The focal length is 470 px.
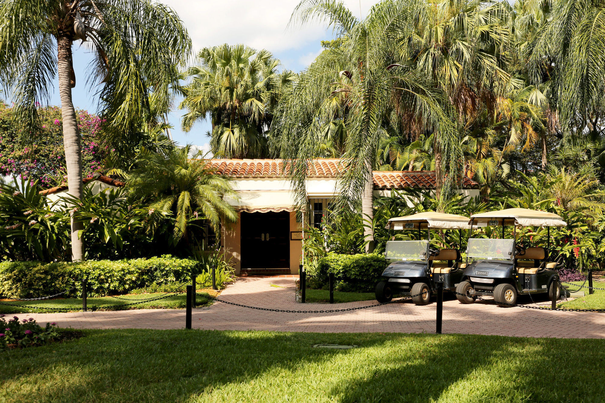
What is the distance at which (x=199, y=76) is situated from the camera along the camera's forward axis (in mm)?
24312

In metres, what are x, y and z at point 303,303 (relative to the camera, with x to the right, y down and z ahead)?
(0.03, 2.31, 10.59)

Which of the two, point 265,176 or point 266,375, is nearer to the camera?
point 266,375

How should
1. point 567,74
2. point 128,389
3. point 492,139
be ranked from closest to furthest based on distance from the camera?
point 128,389
point 567,74
point 492,139

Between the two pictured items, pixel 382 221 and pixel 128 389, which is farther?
pixel 382 221

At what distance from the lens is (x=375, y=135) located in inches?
454

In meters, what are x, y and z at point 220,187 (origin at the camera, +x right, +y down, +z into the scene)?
(-2.49, -0.43, 14.31)

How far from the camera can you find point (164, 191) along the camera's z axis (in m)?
13.9

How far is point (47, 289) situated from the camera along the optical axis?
36.5ft

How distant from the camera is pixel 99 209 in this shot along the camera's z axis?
39.4 feet

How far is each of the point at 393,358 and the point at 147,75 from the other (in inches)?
373

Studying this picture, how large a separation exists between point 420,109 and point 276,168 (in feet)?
19.7

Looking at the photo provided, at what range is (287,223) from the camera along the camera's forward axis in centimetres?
1752

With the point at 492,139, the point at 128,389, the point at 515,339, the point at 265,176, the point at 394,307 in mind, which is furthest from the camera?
the point at 492,139

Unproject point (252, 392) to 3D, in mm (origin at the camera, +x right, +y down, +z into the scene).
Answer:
(-478, 1813, 4438)

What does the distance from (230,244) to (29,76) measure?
798cm

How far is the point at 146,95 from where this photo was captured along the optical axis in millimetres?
11734

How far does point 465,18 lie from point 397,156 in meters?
9.97

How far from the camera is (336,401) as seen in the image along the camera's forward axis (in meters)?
4.21

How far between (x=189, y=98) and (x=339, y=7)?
41.8 ft

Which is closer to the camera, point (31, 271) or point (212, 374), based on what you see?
point (212, 374)

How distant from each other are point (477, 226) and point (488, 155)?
430 inches

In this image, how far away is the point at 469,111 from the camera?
49.8 feet
